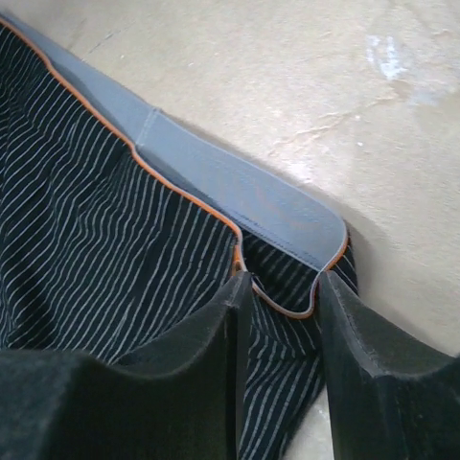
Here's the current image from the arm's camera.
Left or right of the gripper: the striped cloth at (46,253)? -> left
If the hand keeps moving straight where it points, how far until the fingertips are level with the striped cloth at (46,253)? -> 58 mm
